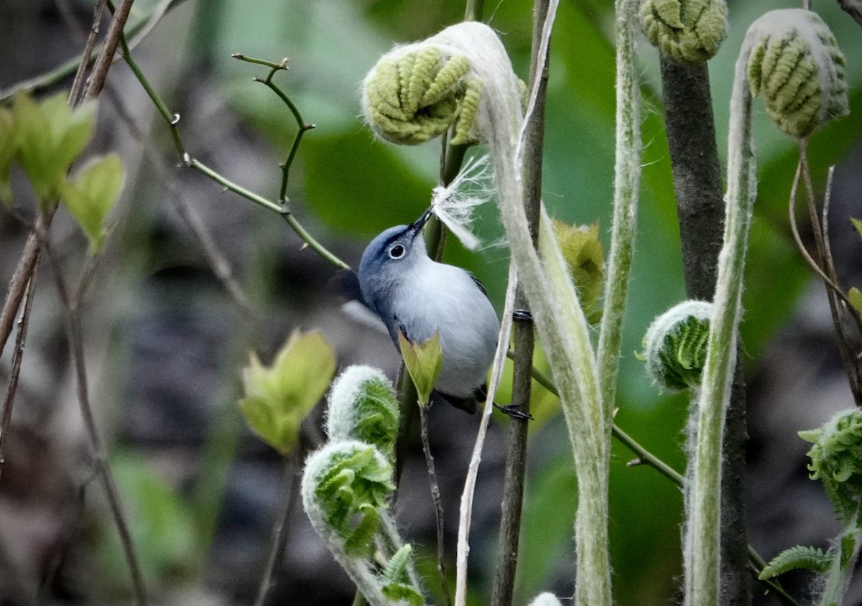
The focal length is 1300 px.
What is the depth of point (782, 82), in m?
0.45
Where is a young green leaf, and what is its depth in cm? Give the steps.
Position in the image: (286, 389)
Edge pixels: (259, 435), (319, 333)
Apparent size = sqrt((319 - 259)^2 + (435 - 333)^2) = 118 px
Real size: about 4.5 cm
Depth = focal length * real size / apparent size = 1300 * 4.5 / 118 = 49.6 cm
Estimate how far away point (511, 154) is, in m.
0.48
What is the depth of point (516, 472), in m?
0.54
